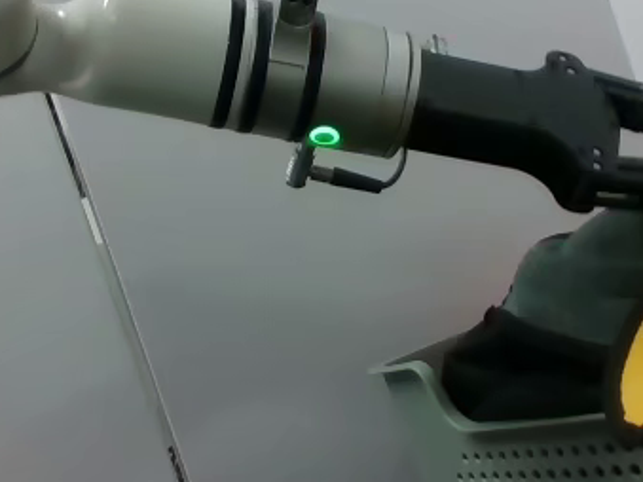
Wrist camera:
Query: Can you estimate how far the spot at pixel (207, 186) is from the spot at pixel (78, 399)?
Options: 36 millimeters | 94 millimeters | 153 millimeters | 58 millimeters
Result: 153 millimeters
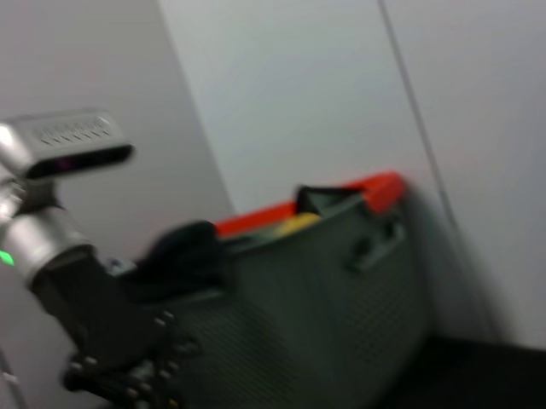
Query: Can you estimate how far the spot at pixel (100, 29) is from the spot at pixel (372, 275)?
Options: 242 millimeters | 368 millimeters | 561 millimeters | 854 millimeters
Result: 561 millimeters
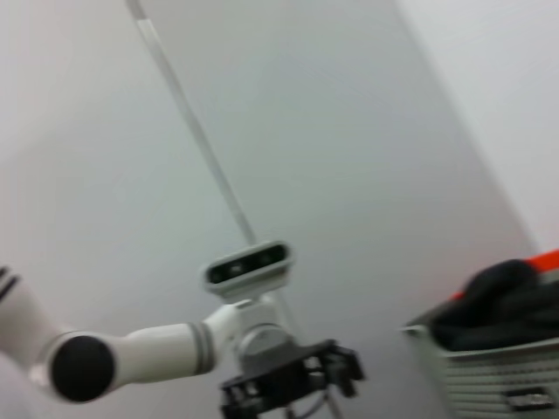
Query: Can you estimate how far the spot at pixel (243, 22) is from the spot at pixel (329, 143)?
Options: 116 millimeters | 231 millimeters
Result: 231 millimeters
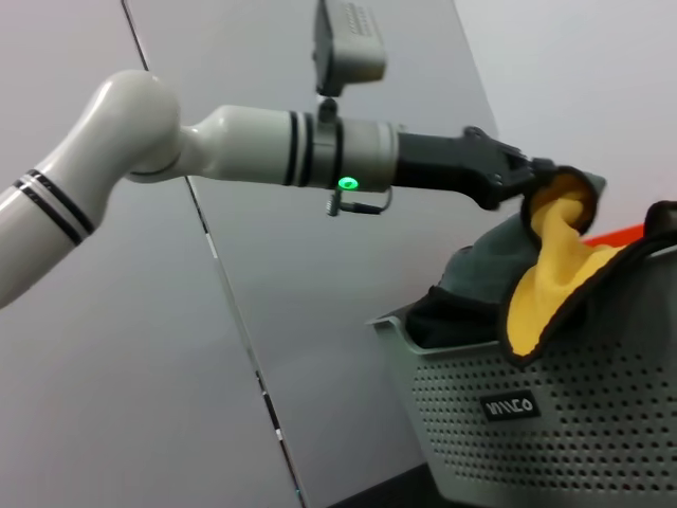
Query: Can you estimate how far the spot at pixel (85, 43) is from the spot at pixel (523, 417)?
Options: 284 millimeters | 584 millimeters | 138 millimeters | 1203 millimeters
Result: 584 millimeters
